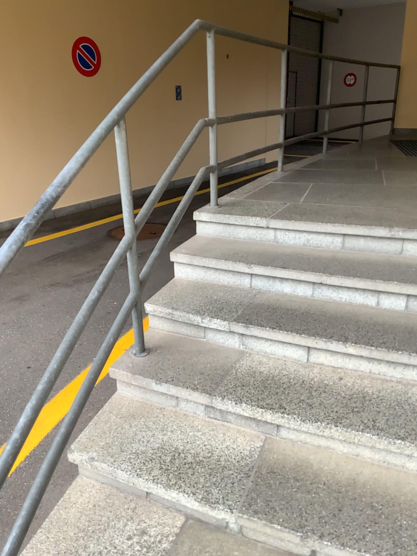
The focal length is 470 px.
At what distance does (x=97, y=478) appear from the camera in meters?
1.69

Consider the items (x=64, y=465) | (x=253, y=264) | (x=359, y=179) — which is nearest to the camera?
(x=64, y=465)

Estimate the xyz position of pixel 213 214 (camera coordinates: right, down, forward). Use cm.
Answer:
(3, -35, 255)

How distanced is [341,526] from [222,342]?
2.85 feet

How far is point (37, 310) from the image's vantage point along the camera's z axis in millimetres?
3525

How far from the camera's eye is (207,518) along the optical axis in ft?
5.01

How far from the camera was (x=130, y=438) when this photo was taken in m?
1.70

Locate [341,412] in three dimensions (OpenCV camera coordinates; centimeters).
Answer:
(46, 46, 161)

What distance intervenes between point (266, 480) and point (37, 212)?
3.55ft

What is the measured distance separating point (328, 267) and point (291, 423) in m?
0.82

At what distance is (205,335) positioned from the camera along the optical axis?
2.08 metres

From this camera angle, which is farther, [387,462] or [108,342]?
[108,342]

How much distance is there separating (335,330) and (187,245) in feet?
3.07

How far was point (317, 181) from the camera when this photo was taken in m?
3.25

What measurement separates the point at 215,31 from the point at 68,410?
2.10 m

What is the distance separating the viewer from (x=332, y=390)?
1.73 m

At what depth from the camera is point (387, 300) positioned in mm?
2017

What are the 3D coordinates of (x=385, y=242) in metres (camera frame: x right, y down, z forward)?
(0.86, -0.17, 2.26)

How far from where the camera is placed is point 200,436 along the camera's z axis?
1.71 m

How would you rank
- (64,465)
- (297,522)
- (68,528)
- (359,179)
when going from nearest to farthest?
(297,522) < (68,528) < (64,465) < (359,179)

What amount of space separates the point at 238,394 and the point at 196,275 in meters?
0.77

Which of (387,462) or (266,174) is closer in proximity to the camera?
(387,462)

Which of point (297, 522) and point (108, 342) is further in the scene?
point (108, 342)
